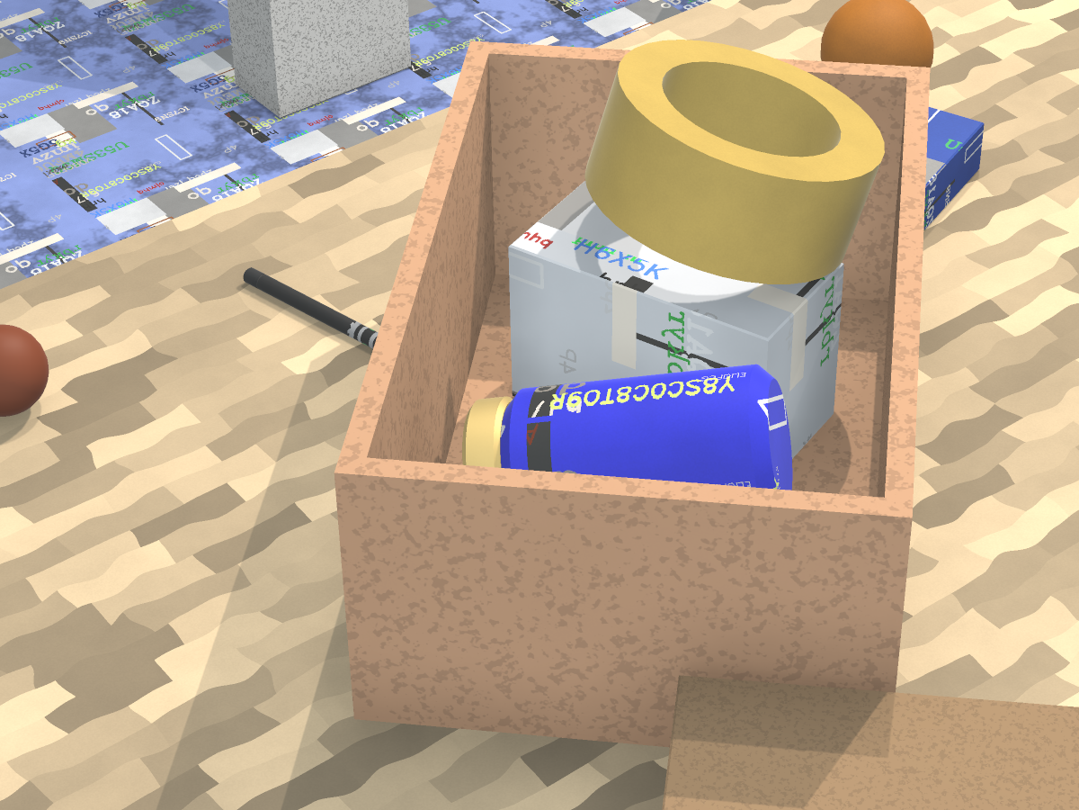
depth of pixel (629,584) (m): 0.918
depth of the pen @ (310,307) (m): 1.178
depth of pixel (565,307) (m): 1.080
